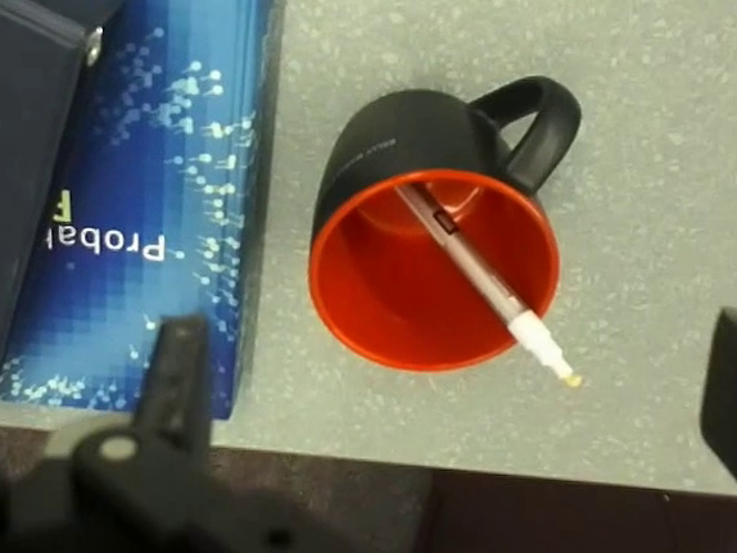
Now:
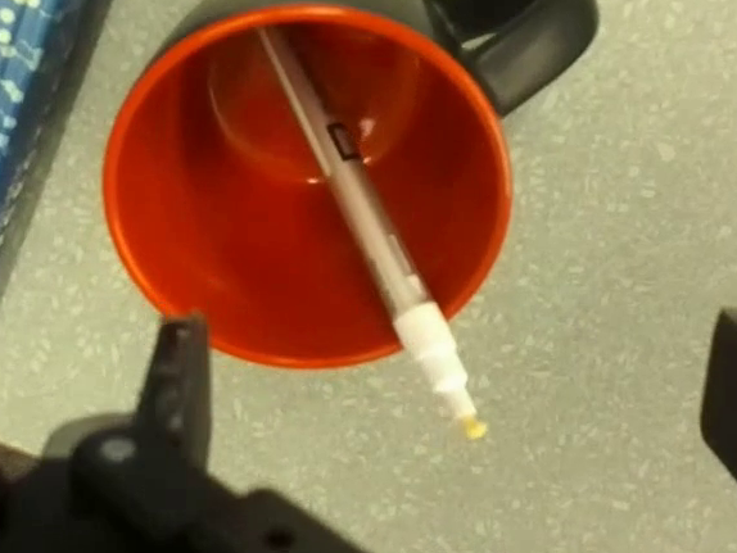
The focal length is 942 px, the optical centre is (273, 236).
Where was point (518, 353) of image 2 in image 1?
[620, 297]
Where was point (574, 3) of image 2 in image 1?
[559, 109]
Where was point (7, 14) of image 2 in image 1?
[218, 202]
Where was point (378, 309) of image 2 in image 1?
[496, 321]
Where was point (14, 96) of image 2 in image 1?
[234, 245]
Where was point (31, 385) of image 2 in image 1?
[287, 408]
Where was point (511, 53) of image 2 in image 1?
[527, 157]
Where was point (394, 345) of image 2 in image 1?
[512, 341]
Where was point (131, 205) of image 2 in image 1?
[330, 302]
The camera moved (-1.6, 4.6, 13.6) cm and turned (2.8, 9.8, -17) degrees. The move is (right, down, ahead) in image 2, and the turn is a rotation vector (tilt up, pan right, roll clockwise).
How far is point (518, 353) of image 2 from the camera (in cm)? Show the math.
In image 1: (620, 297)
Lens distortion: small
Corrected for the turn = (620, 297) rotated by (-2.8, -9.8, 17) degrees = (412, 411)
Disparity in x = 412 - 518 = -106 px
Pixels from centre = 412 - 273 = 139 px
Depth = (focal length * move right - pixels from centre * move ahead) / disparity = (942 * (-1.6) - 139 * 13.6) / (-106) = (-1507.2 - 1890.4) / (-106) = -3397.6 / (-106) = 32.1 cm
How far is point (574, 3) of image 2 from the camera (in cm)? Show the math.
In image 1: (559, 109)
Lens distortion: small
Corrected for the turn = (559, 109) rotated by (-2.8, -9.8, 17) degrees = (408, 221)
Disparity in y = 221 - 3 = 218 px
Pixels from centre = 221 - 236 = -15 px
Depth = (focal length * move down - pixels from centre * move ahead) / disparity = (942 * 4.6 - (-15) * 13.6) / 218 = (4333.2 - (-204)) / 218 = 4537.2 / 218 = 20.8 cm
